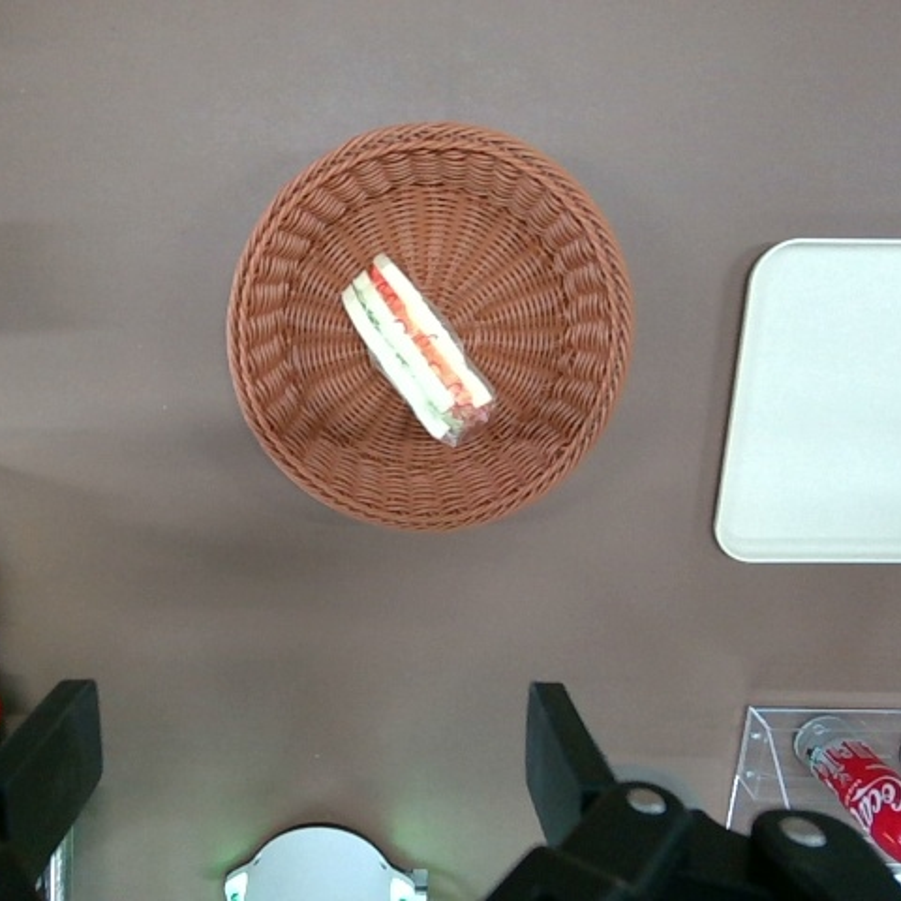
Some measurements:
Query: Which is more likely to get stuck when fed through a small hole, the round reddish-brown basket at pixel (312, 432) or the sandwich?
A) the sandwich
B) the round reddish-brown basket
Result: B) the round reddish-brown basket
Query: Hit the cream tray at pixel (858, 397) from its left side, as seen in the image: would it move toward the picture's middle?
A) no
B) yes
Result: A) no
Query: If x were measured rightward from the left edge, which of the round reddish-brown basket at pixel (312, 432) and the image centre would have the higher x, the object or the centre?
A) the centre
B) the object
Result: A) the centre
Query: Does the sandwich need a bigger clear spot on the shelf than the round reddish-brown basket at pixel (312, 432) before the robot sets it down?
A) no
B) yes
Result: A) no
